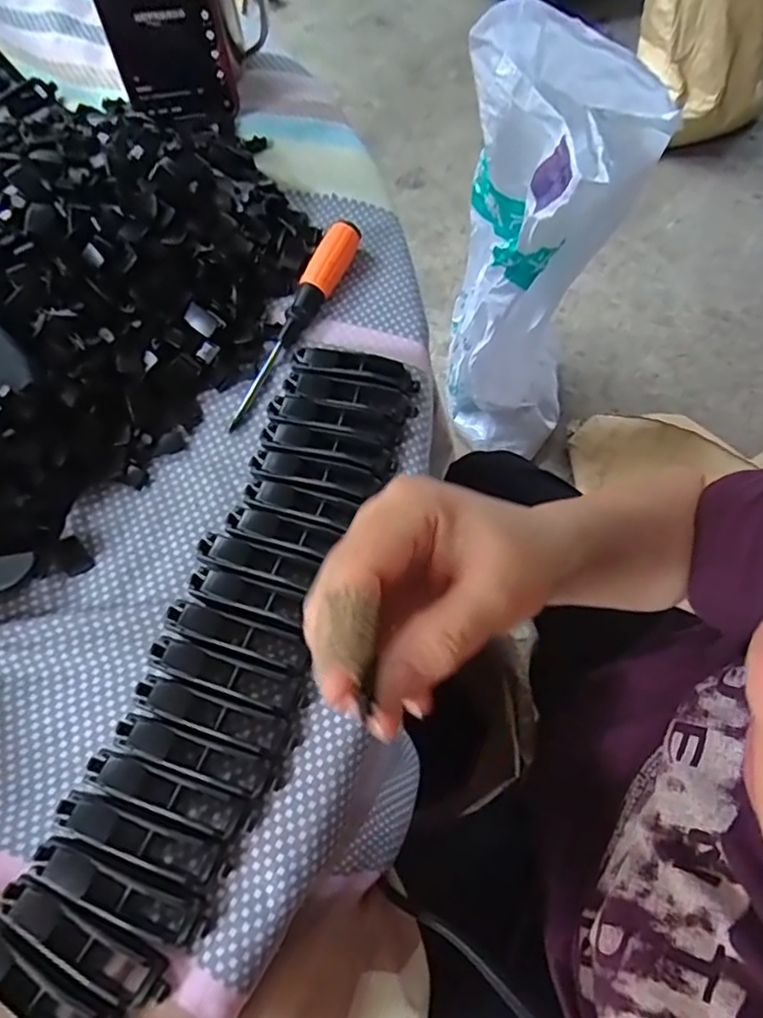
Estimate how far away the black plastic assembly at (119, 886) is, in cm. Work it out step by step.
Endpoints: (38, 851), (201, 928)
Physical span: about 7.4 cm
Apparent span = sqrt((201 - 38)^2 + (928 - 851)^2) = 180 px
Focal length: about 620 px
Distance from the camera = focal length * physical span / apparent span = 620 * 7.4 / 180 = 25.5 cm
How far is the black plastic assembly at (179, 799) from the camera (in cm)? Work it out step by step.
Endpoints: (89, 766), (243, 820)
Physical span: about 7.1 cm
Apparent span = sqrt((243 - 89)^2 + (820 - 766)^2) = 163 px
Distance from the camera = focal length * physical span / apparent span = 620 * 7.1 / 163 = 27.0 cm
